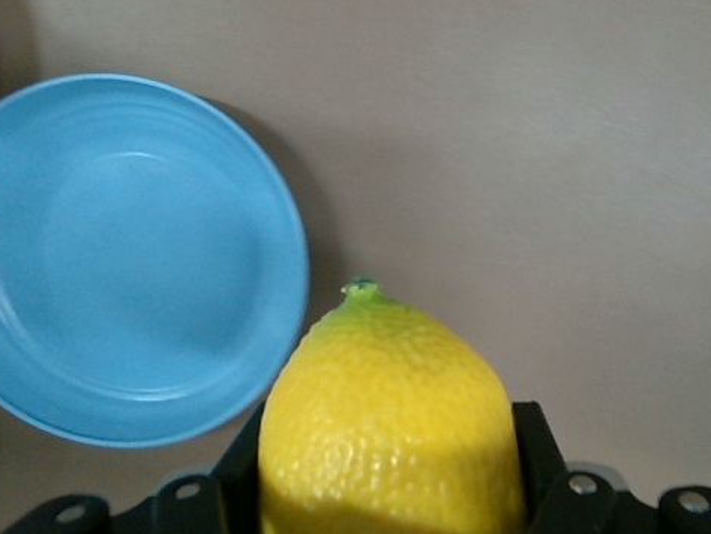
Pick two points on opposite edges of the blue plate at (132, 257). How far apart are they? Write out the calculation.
Actual span ≈ 19.2 cm
Edges: (131, 446), (132, 77)
Span in pixels = √((132 - 131)² + (446 - 77)²) = 369 px
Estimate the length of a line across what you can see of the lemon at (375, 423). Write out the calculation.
Actual span ≈ 5.6 cm
Edges: (261, 423), (512, 423)
Span in pixels = 512 - 261 = 251 px
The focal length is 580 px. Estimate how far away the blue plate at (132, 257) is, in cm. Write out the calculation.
Depth = focal length · actual span / span in pixels = 580 · 19.2 / 369 = 30.2 cm
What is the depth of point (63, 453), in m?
0.332
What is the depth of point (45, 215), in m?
0.304
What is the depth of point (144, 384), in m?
0.314
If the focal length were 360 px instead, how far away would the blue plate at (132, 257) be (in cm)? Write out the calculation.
Depth = focal length · actual span / span in pixels = 360 · 19.2 / 369 = 18.7 cm
